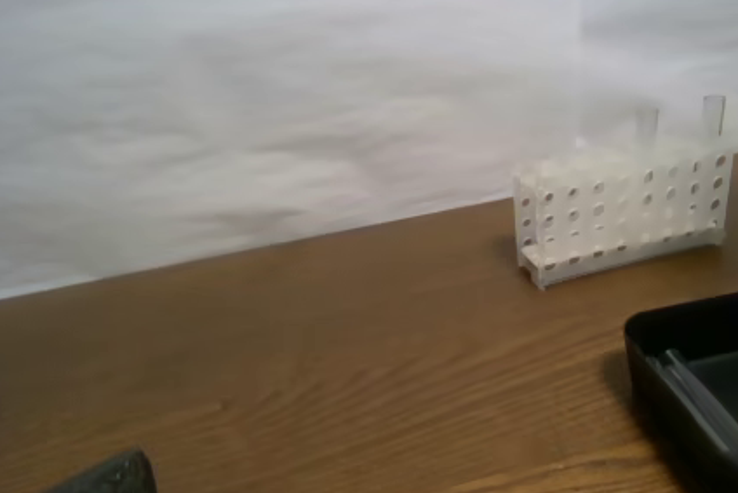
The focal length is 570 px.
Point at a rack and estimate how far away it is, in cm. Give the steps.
Pixel: (625, 216)
Edge pixels: (514, 220), (732, 166)
Size in pixels = sqrt((732 - 514)^2 + (220 - 166)^2) = 225 px
Real size ≈ 18.5 cm
Depth = focal length * real size / size in pixels = 570 * 18.5 / 225 = 46.9 cm
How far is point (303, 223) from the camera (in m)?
0.631
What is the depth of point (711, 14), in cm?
60.1
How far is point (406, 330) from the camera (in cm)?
45.2
